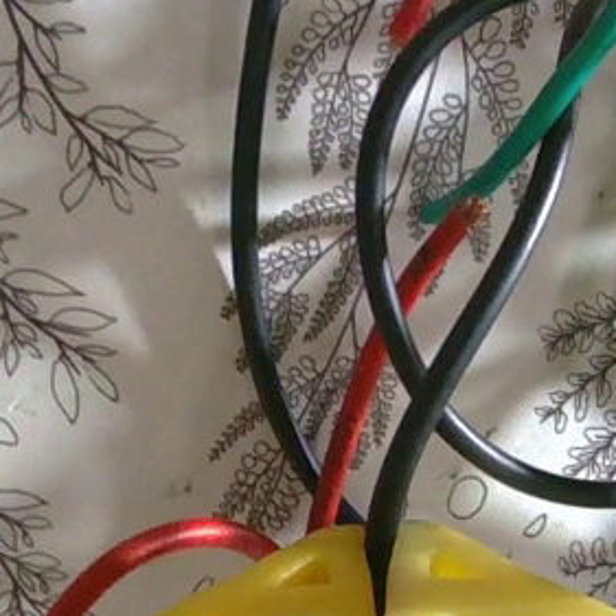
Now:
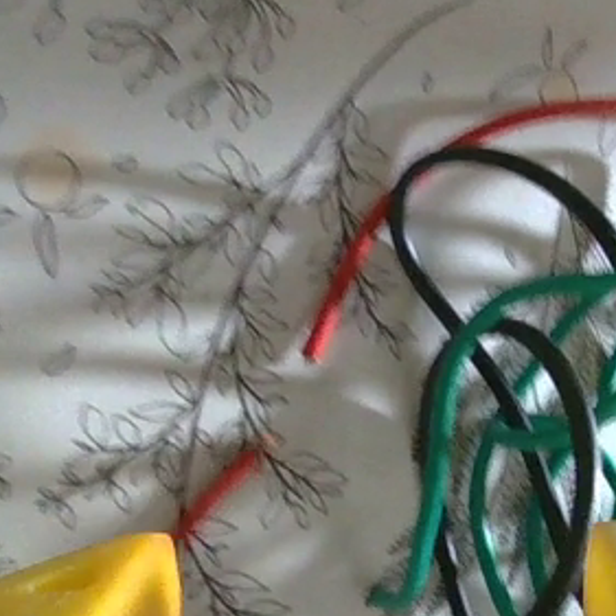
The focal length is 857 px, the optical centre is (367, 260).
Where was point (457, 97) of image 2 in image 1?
out of view
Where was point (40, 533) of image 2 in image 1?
out of view
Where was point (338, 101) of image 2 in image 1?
out of view
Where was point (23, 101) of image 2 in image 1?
out of view
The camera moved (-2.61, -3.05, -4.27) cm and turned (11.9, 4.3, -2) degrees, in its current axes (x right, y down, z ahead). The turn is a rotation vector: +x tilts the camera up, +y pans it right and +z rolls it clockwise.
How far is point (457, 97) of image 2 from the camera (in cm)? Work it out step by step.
Match in image 1: out of view, so can't triangulate
Depth ≈ 15.1 cm
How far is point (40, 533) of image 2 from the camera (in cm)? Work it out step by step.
Match in image 1: out of view, so can't triangulate
Depth ≈ 13.0 cm
